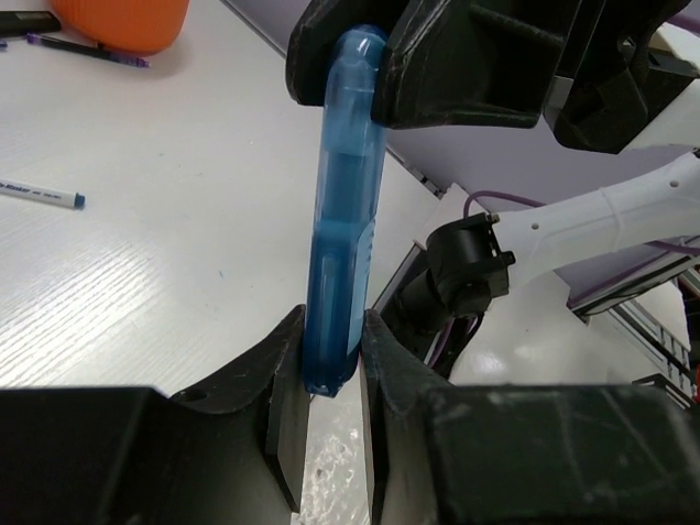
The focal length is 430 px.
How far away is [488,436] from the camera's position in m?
0.03

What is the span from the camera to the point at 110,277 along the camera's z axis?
36.2cm

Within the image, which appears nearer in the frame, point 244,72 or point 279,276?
point 279,276

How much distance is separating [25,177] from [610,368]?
800 millimetres

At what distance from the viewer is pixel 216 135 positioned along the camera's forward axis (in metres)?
0.51

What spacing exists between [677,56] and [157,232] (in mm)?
406

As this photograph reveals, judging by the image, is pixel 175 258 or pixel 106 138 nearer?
pixel 175 258

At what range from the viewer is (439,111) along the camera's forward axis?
10.0 centimetres

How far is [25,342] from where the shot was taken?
0.31 metres

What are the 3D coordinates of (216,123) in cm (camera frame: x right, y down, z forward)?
(-16.2, -16.7, 52.1)

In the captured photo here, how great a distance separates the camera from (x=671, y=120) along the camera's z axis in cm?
25.2

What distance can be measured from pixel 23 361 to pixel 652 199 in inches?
20.05

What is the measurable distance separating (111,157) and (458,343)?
1.428ft

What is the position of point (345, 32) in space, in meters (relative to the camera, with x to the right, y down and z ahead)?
(-0.001, -0.048, 0.091)

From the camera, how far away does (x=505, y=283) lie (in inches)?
15.65

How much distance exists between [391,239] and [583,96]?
367 mm

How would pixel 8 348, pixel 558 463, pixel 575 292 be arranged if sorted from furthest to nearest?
pixel 575 292
pixel 8 348
pixel 558 463

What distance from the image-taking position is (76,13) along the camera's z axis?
1.485 feet

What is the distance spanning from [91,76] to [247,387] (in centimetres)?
51.5

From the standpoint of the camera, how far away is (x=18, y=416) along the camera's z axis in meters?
0.03

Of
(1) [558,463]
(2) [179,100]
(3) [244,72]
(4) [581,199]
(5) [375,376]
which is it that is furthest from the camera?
(3) [244,72]

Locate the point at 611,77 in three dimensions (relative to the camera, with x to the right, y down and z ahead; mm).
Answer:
(125, -88, 204)

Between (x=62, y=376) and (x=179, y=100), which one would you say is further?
(x=179, y=100)
